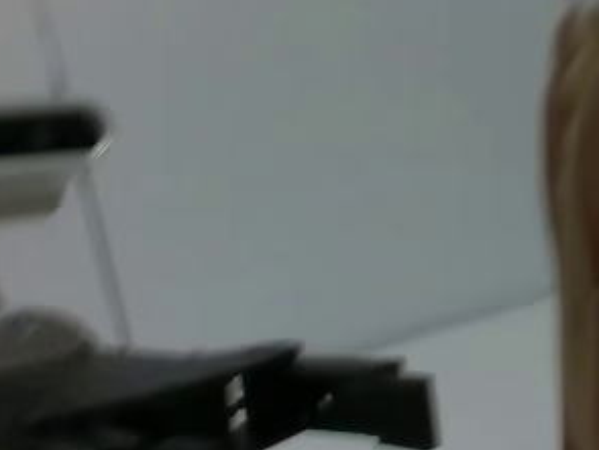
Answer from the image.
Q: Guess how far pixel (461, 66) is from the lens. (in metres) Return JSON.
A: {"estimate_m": 0.919}
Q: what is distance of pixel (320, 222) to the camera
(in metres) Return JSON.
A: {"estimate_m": 0.897}
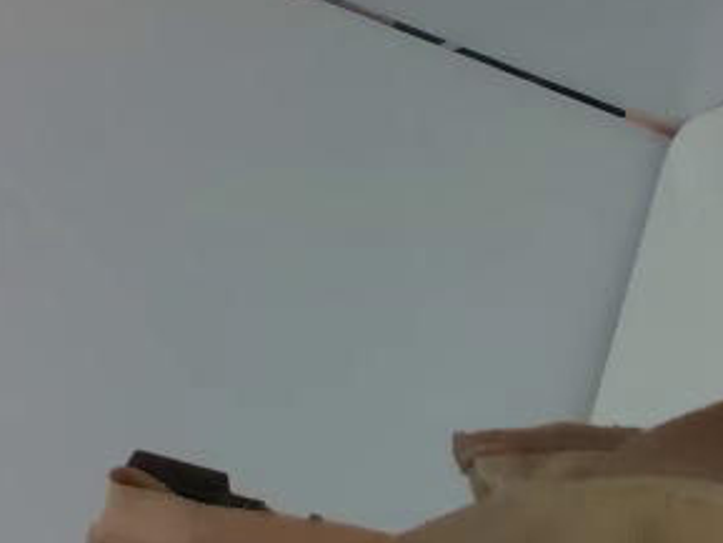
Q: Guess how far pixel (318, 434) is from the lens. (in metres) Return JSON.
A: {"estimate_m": 0.852}
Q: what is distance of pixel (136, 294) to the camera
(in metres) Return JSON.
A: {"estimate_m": 0.834}
